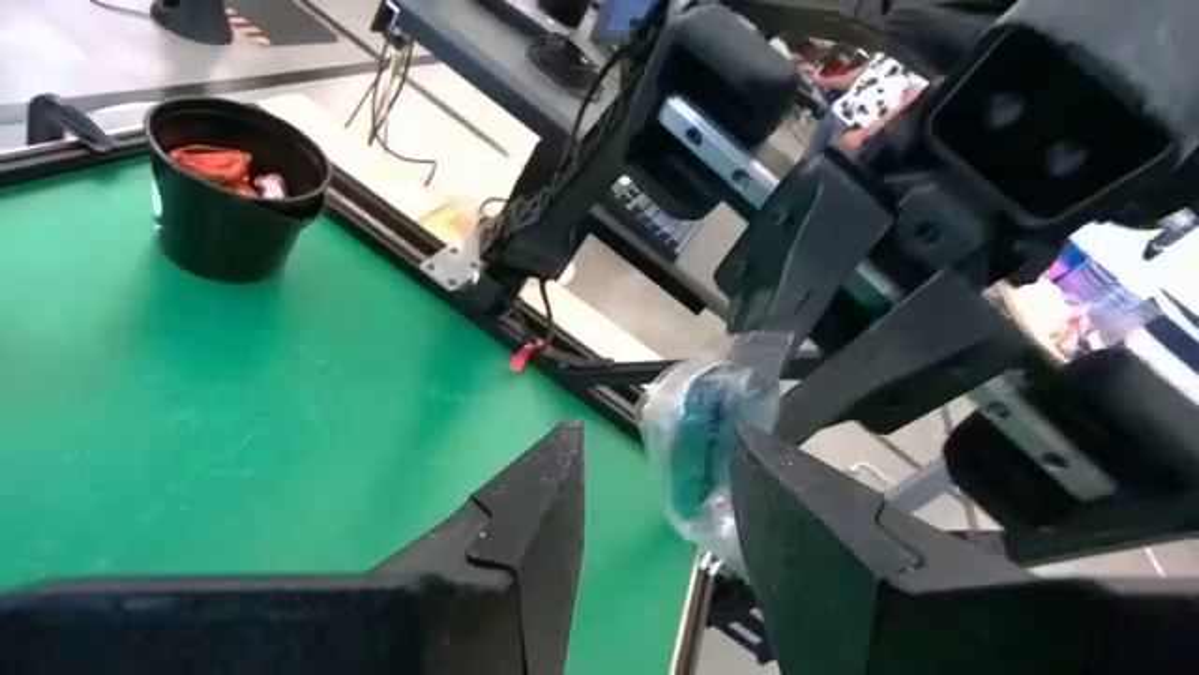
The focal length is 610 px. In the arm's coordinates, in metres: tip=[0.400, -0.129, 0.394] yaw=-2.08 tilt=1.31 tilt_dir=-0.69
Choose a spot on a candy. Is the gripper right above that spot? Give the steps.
Candy: at (699, 430)
Spot straight below the gripper: below the picture
Gap right in the picture ≈ 0.016 m
Gap up in the picture ≈ 0.018 m
Picture right, in the arm's axes = (cos(yaw), sin(yaw)) = (cos(-2.08), sin(-2.08)) = (-0.487, -0.873)
Picture up, in the arm's axes = (-sin(yaw), cos(yaw)) = (0.873, -0.487)
Move = gap right × picture right + gap up × picture up = 0.016 × (-0.487, -0.873) + 0.018 × (0.873, -0.487) = (0.008, -0.023) m
Target = tip + move = (0.400, -0.129) + (0.008, -0.023) = (0.408, -0.152) m
Length of the move = √(0.008² + (-0.023)²) = 0.024 m
Lined up (within 0.02 m)? 0.024 ≥ 0.02, so no
